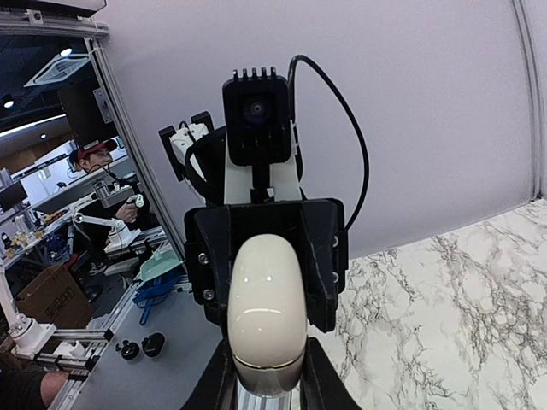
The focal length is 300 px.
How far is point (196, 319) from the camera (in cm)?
64.9
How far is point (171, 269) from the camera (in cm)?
85.6
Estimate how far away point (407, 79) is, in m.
0.559
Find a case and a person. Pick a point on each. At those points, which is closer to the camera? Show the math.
Case: pixel (267, 307), depth ≈ 7.4 cm
Person: pixel (93, 158), depth ≈ 78.4 cm
Compare the depths: 7.4 < 78.4
Closer to the camera: case
